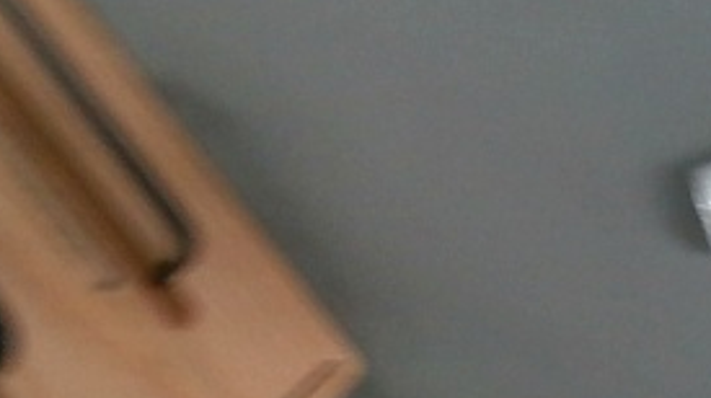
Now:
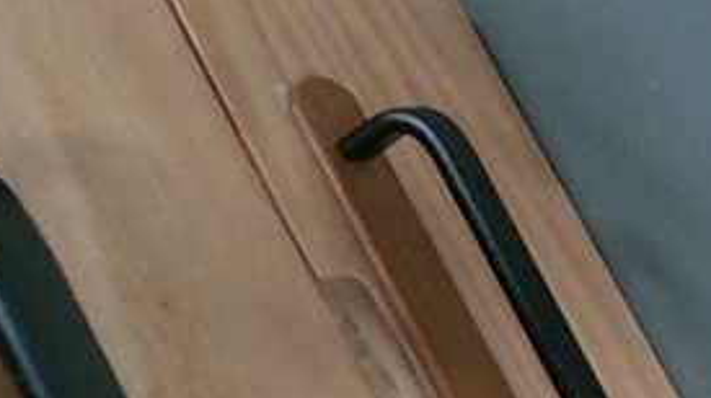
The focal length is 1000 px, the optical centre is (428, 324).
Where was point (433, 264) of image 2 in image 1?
[16, 77]
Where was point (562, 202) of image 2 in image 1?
[124, 60]
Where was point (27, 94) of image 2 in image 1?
out of view
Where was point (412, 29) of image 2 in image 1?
out of view
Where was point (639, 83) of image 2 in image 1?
out of view
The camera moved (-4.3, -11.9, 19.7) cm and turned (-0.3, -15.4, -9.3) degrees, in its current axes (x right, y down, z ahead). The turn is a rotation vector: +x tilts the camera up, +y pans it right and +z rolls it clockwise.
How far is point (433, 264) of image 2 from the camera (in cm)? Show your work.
In image 1: (16, 77)
Lens distortion: small
Corrected for the turn = (16, 77) rotated by (0.3, 15.4, 9.3) degrees = (346, 49)
Disparity in y = 49 - 264 = -215 px
Pixels from centre = 49 - 324 = -275 px
Depth = (focal length · move down - pixels from centre · move ahead) / disparity = (1000 · (-11.9) - (-275) · 19.7) / (-215) = (-11900 - (-5417.5)) / (-215) = -6482.5 / (-215) = 30.2 cm
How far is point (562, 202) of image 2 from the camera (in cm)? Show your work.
In image 1: (124, 60)
Lens distortion: small
Corrected for the turn = (124, 60) rotated by (0.3, 15.4, 9.3) degrees = (445, 42)
Disparity in y = 42 - 202 = -160 px
Pixels from centre = 42 - 324 = -282 px
Depth = (focal length · move down - pixels from centre · move ahead) / disparity = (1000 · (-11.9) - (-282) · 19.7) / (-160) = (-11900 - (-5555.4)) / (-160) = -6344.6 / (-160) = 39.7 cm
